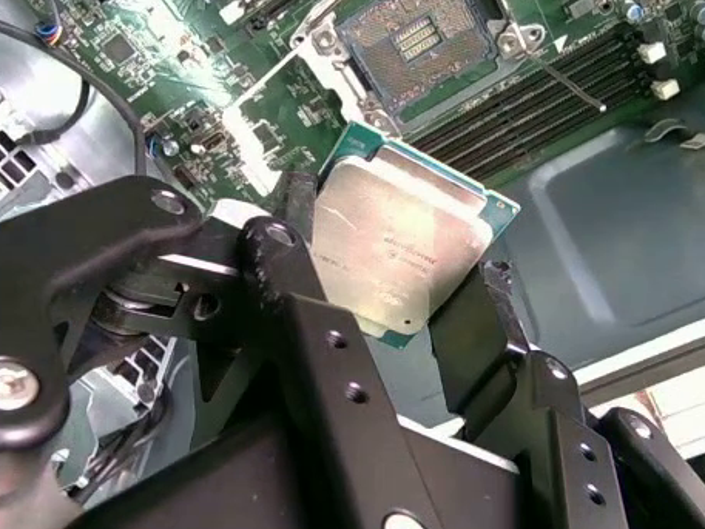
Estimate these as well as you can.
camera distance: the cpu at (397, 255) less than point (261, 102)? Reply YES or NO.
YES.
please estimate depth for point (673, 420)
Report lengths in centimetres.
Roughly 47 cm.
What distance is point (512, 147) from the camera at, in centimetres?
Roughly 31 cm.
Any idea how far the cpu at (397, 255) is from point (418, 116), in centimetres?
Roughly 18 cm.
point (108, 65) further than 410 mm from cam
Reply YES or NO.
NO.
